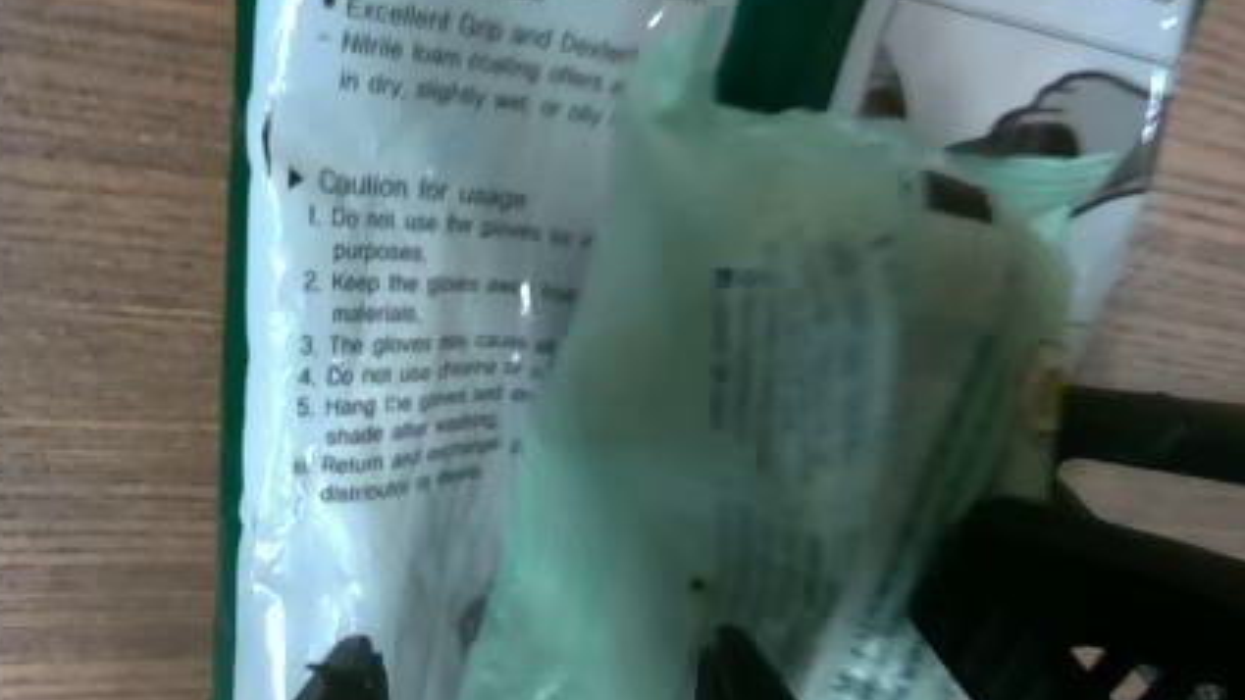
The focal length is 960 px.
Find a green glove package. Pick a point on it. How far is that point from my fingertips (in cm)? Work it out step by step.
Where the fingertips would meet: at (560, 686), depth: about 9.5 cm
Green glove package: at (799, 389), depth: about 9.1 cm
Ahead = object depth - fingertip depth = 9.1 - 9.5 = -0.4 cm
Right of the fingertips: about 2.3 cm
Down from the fingertips: about -3.0 cm
Distance = sqrt(ahead^2 + right^2 + down^2) = sqrt((-0.4)^2 + 2.3^2 + (-3.0)^2) = 3.8 cm
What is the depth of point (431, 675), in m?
0.13
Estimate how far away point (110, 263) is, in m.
0.11
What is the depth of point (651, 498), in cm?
10.1
